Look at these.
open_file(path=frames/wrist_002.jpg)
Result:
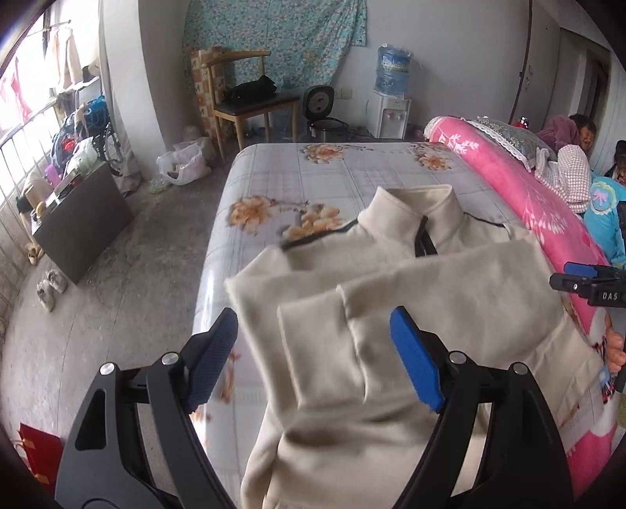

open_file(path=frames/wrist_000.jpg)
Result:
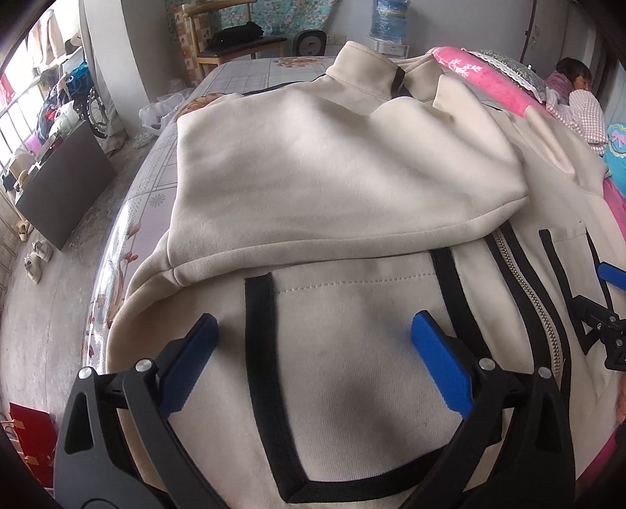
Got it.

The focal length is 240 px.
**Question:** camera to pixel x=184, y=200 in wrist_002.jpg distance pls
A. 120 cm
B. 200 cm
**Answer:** A. 120 cm

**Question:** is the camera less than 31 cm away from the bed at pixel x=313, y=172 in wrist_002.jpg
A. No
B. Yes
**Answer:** A. No

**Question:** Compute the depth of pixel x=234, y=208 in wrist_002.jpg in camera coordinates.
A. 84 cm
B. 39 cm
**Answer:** B. 39 cm

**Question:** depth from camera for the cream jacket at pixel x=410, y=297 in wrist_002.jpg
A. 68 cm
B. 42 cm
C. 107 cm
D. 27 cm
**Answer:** D. 27 cm

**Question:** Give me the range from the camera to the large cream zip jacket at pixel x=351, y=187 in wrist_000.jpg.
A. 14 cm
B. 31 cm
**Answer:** A. 14 cm

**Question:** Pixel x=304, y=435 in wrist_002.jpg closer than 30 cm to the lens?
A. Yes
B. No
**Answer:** A. Yes

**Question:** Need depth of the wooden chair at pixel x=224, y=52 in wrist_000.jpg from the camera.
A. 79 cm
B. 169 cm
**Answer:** A. 79 cm

